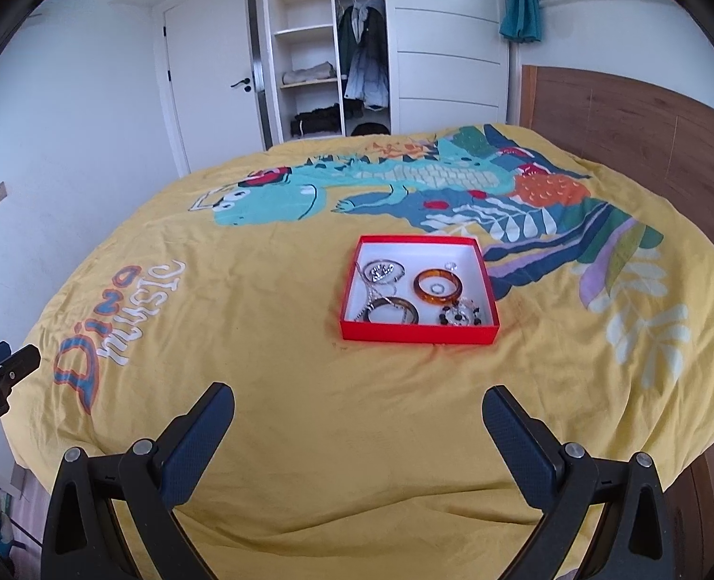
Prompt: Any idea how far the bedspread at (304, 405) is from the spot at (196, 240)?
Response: about 52.7 centimeters

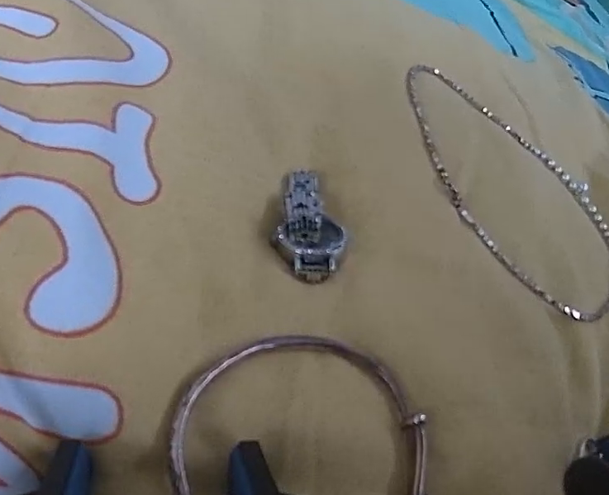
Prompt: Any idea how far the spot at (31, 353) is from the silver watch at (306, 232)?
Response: about 8.7 centimeters

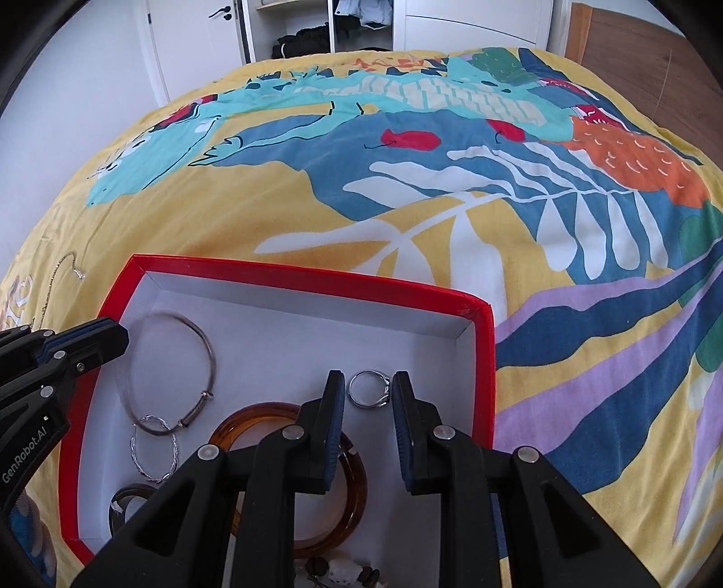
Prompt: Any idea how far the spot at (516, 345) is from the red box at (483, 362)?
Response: about 4.5 centimeters

